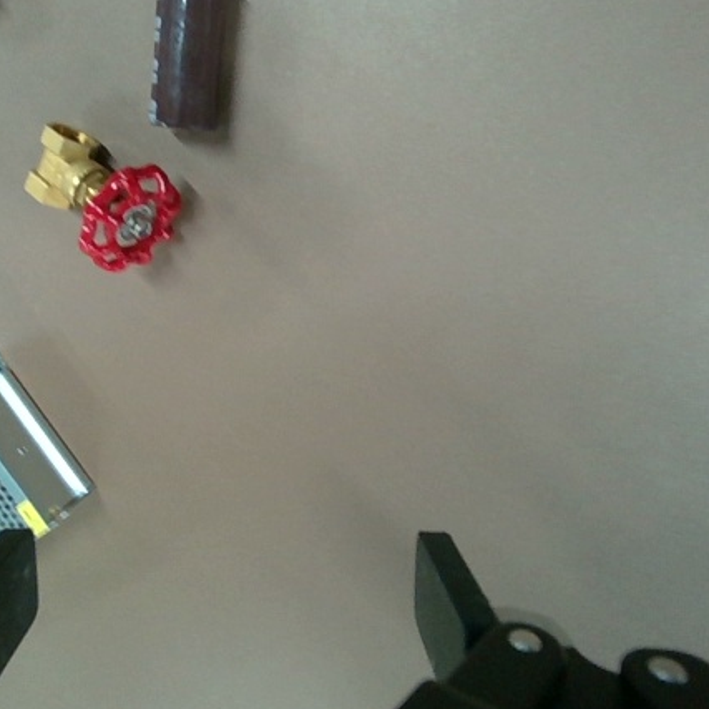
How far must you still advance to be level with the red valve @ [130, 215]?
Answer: That'd be 12 centimetres.
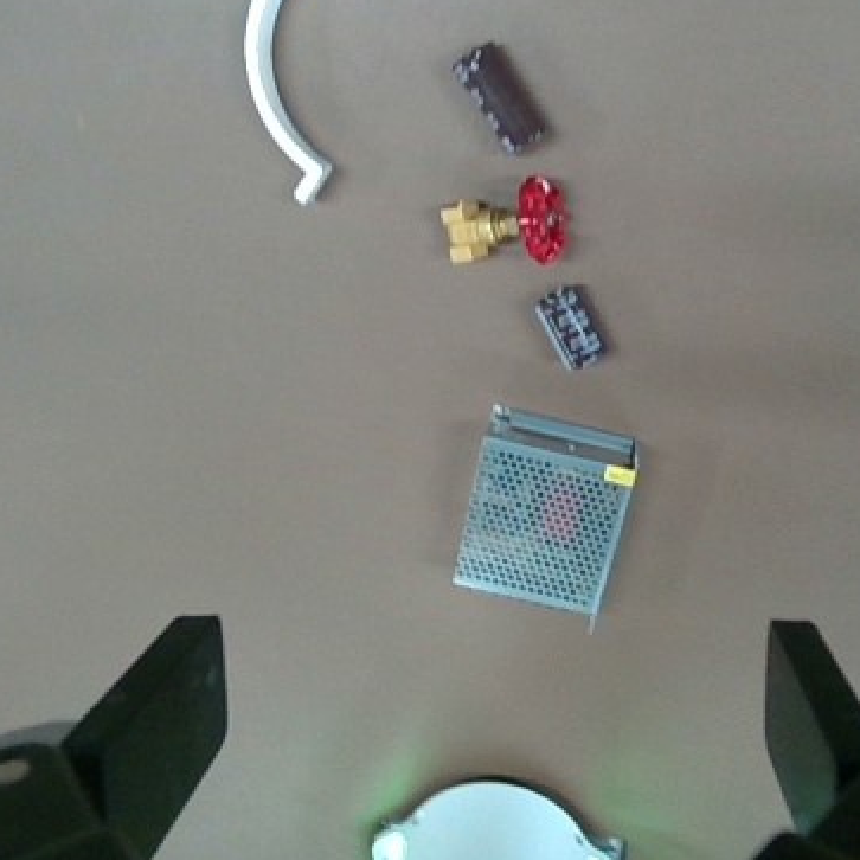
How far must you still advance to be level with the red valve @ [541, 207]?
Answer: That'd be 38 centimetres.
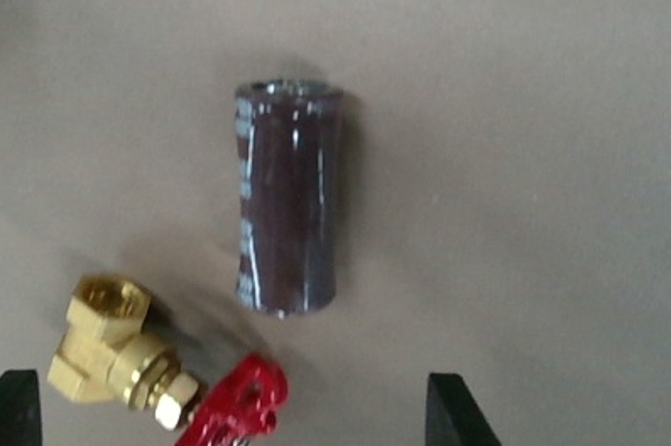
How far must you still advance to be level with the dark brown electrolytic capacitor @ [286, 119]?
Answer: That'd be 1 centimetre.
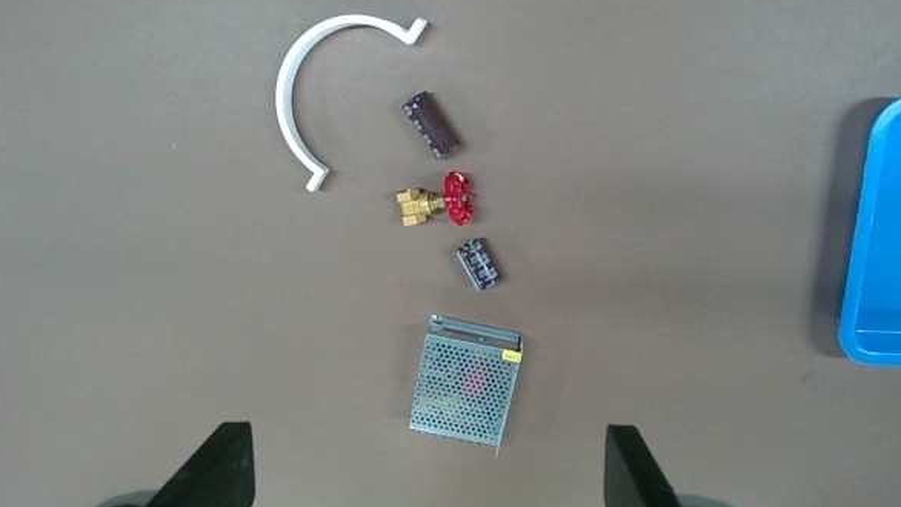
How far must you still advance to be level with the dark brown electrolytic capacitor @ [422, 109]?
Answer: That'd be 41 centimetres.
